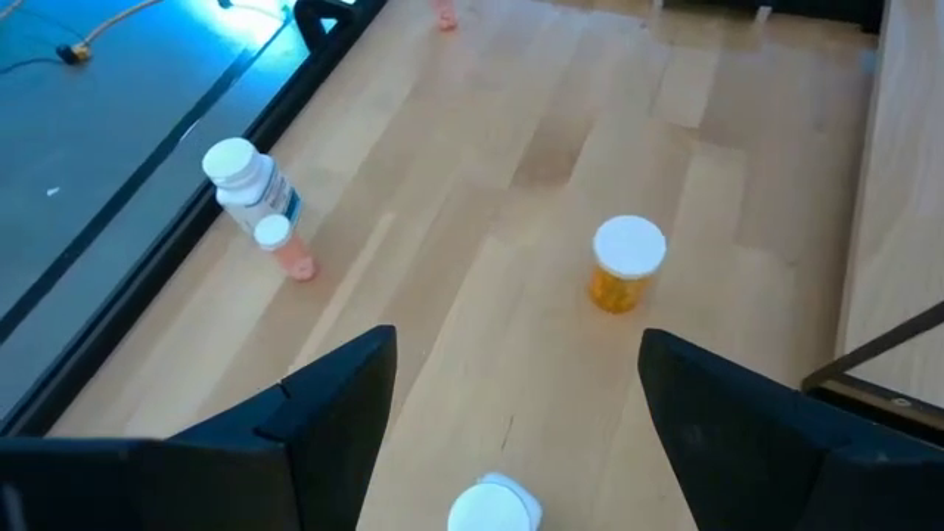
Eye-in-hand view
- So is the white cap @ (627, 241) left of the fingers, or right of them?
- right
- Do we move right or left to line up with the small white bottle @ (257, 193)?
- left
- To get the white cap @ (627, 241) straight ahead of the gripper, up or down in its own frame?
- down
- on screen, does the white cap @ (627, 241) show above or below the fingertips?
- above
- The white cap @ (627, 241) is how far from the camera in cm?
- 30.8 cm
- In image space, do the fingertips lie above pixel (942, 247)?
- no
